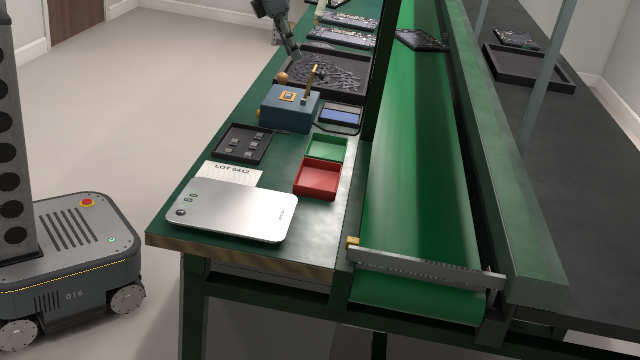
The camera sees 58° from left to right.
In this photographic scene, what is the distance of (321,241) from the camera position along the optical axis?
1.059 m

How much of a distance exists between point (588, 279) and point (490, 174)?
303 mm

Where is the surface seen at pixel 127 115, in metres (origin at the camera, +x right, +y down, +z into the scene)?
(-1.046, -0.350, 3.142)

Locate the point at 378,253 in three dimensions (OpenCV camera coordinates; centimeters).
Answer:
(10.1, 12.7, 100.3)

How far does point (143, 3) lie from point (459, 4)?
3.177m

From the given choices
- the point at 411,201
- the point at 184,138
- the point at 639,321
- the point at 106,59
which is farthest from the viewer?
the point at 106,59

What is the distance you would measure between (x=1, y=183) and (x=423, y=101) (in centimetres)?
122.2

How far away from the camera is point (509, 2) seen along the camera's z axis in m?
3.453

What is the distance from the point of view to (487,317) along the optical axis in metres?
1.003

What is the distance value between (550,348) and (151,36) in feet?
13.112

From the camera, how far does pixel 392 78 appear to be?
1.960 metres

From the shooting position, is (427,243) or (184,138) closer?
(427,243)

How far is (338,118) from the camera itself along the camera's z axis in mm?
1530

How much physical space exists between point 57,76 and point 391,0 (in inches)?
110.04

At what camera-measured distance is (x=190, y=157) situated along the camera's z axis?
283.3cm

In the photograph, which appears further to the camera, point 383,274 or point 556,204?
point 556,204

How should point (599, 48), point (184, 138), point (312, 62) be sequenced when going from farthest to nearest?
point (599, 48) > point (184, 138) > point (312, 62)

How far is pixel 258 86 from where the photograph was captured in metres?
1.690

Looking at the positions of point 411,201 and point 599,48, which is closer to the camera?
point 411,201

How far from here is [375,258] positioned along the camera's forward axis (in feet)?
3.306

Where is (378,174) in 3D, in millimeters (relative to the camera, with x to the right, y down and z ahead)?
(136, -13, 1343)

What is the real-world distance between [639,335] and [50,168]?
7.805ft

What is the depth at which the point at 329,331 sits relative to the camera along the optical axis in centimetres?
126.2
